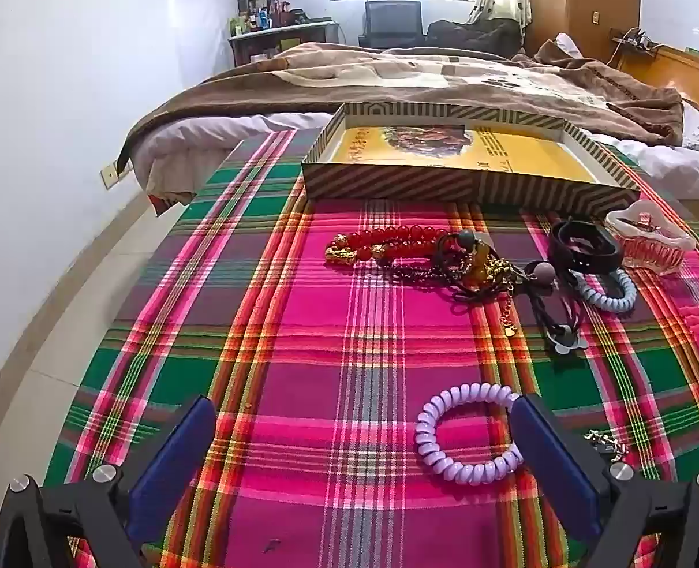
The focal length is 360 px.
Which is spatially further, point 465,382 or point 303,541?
point 465,382

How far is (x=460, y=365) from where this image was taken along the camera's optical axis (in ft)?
0.57

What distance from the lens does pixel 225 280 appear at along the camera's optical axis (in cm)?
24.0

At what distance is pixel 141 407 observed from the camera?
0.16 metres

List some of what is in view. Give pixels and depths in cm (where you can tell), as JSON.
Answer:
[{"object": "brown blanket", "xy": [426, 80], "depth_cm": 93.4}, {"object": "black band", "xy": [585, 245]}, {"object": "lilac coil tie", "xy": [464, 431]}, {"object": "red bead bracelet", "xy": [396, 239]}, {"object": "pale blue coil tie", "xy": [608, 292]}, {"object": "plaid cloth", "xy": [311, 363], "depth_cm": 18.3}]

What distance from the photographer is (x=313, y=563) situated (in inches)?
4.21

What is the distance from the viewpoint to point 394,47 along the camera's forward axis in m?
2.24

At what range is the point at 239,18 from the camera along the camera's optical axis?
198.6cm

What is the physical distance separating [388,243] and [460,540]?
0.622 feet

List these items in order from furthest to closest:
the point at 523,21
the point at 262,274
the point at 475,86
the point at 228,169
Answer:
the point at 523,21 > the point at 475,86 > the point at 228,169 > the point at 262,274

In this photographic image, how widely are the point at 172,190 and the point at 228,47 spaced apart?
2026 mm

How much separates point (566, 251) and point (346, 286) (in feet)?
0.49

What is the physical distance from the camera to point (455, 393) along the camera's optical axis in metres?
0.15

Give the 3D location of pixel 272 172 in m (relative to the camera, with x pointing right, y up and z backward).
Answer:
(-0.085, 0.122, -0.371)

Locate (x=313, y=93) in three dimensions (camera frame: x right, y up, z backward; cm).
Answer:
(-9.4, 48.0, -80.3)

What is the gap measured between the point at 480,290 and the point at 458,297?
1.5 cm

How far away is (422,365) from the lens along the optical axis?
177mm

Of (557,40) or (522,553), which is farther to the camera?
(557,40)
